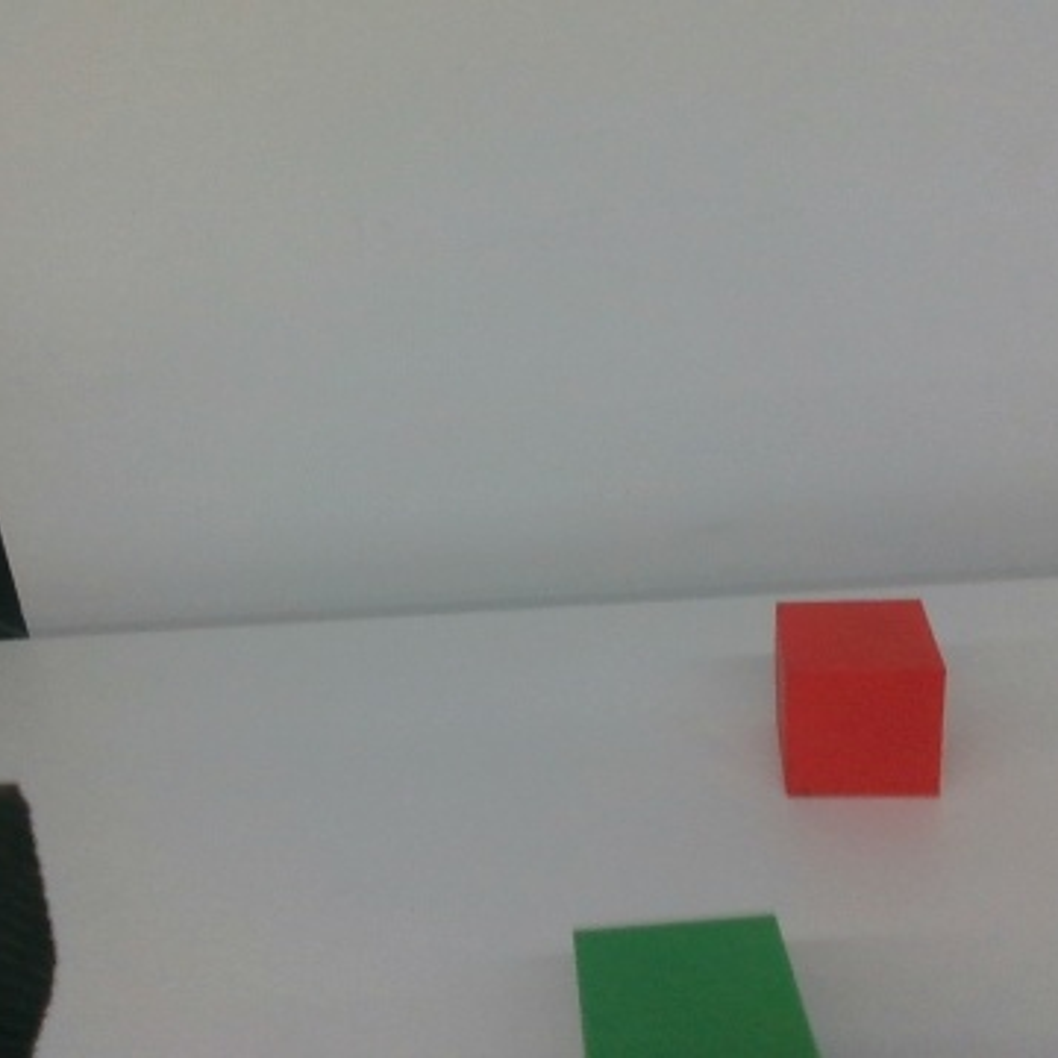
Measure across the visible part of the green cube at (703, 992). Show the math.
True span ≈ 4.9 cm
Edges: (581, 1003), (795, 985)
Span in pixels = √((795 - 581)² + (1003 - 985)²) = 215 px
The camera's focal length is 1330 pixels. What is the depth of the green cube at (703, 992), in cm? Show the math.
Depth = focal length × true span / span in pixels = 1330 × 4.9 / 215 = 30.3 cm
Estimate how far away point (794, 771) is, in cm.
44.4
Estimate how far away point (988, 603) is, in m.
0.561
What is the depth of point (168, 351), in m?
0.587
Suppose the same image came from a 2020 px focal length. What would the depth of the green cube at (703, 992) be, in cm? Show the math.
Depth = focal length × true span / span in pixels = 2020 × 4.9 / 215 = 46.0 cm
